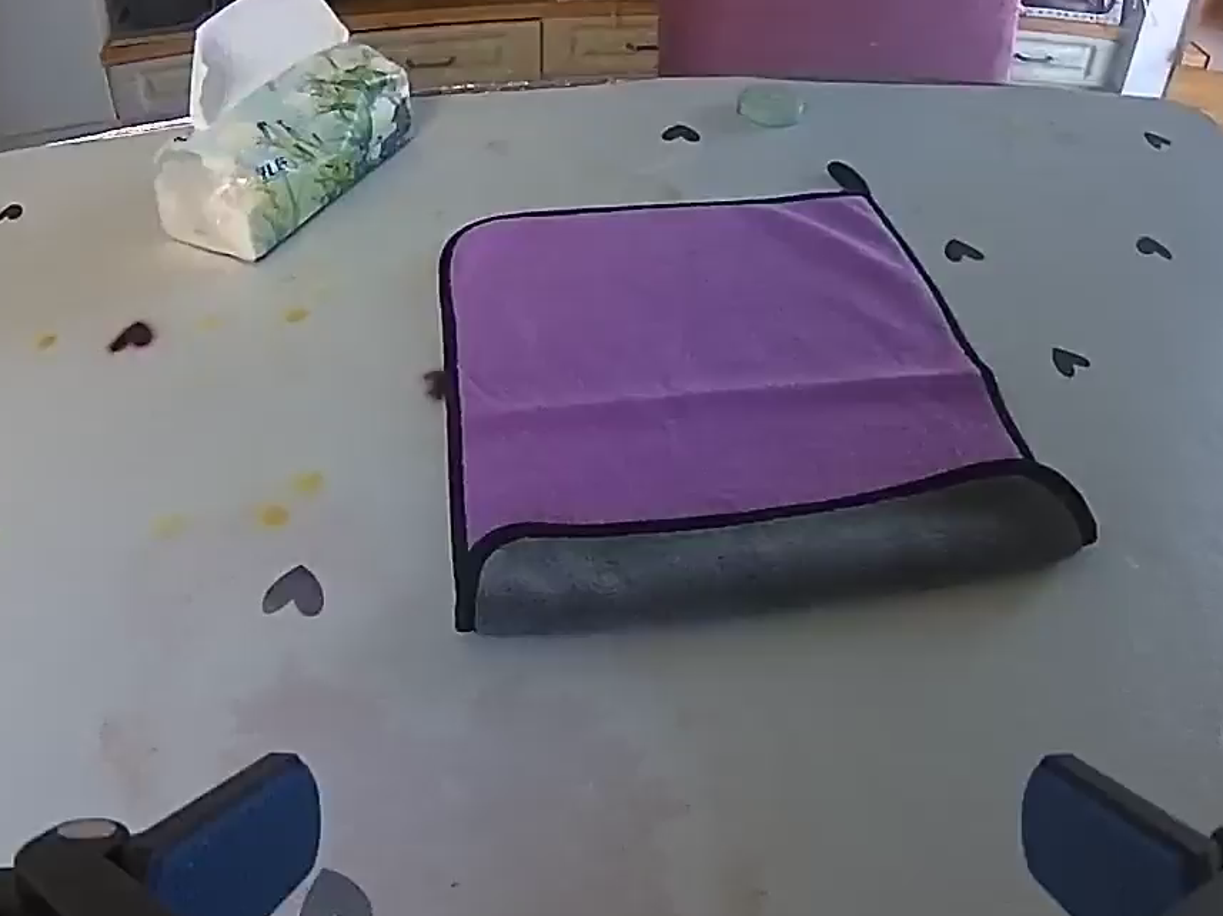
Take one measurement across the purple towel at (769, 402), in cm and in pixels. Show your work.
Physical size: about 29.3 cm
Opposite edges: (449, 427), (993, 386)
Size in the image = sqrt((993 - 449)^2 + (427 - 386)^2) = 546 px
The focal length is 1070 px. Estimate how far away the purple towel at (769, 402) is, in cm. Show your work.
Distance = focal length * physical size / size in the image = 1070 * 29.3 / 546 = 57.4 cm
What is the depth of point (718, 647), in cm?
45.2
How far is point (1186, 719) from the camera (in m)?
0.44
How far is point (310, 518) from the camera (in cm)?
48.4
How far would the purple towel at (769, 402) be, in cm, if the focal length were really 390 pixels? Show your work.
Distance = focal length * physical size / size in the image = 390 * 29.3 / 546 = 20.9 cm
